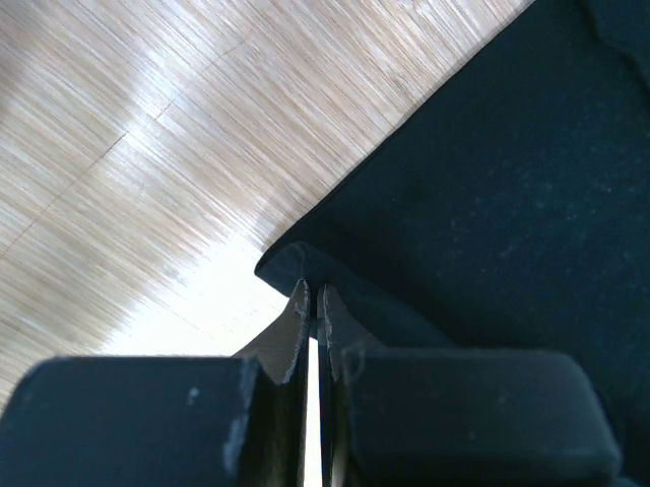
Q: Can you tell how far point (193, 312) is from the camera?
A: 20.9 cm
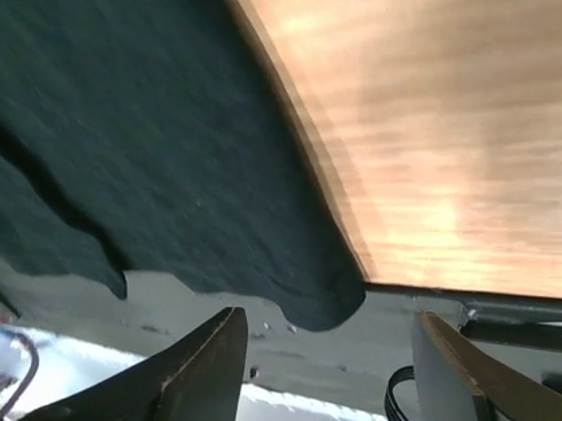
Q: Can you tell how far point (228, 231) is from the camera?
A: 21.9 cm
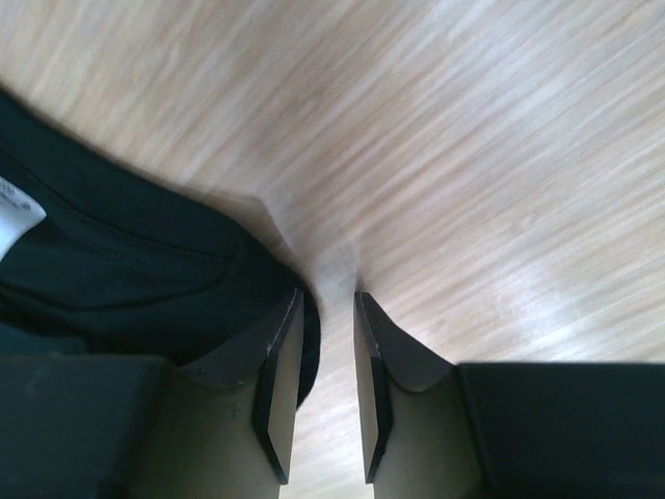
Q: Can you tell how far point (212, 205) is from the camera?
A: 13.5 cm
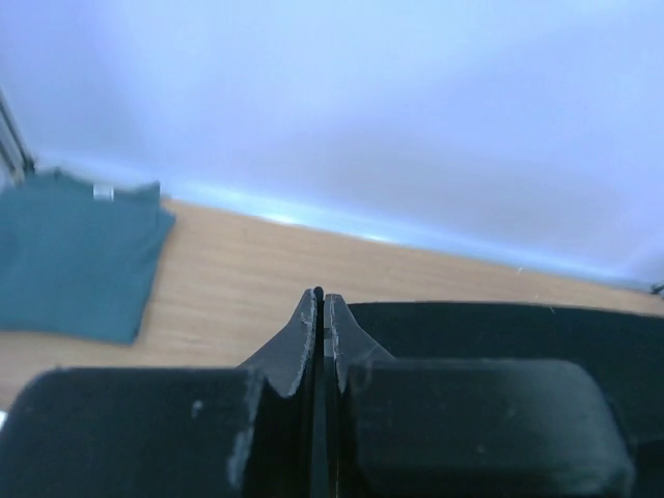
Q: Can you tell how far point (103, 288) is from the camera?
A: 47.9 cm
